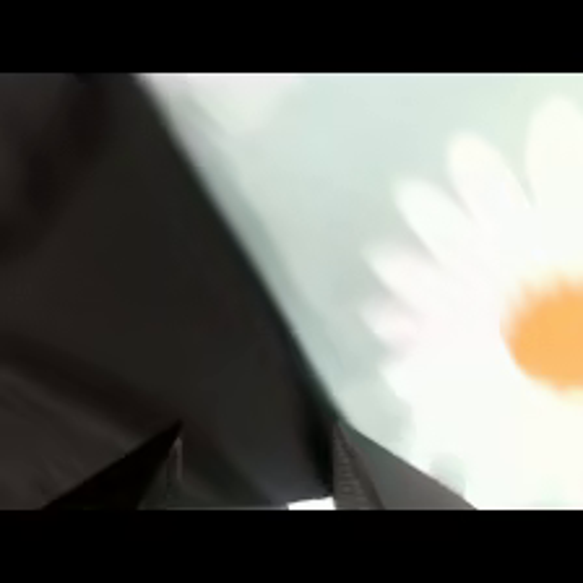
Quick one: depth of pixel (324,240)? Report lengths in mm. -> 199 millimeters
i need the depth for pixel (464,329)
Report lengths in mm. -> 182 millimeters
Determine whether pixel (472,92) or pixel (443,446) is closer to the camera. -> pixel (472,92)
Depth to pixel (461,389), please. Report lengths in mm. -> 192 millimeters
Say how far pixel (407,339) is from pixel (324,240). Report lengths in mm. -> 43 millimeters
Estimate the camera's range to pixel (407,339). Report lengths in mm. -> 196 millimeters
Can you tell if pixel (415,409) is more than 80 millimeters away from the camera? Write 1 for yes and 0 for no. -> 1
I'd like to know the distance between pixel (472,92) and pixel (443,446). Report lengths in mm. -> 115 millimeters
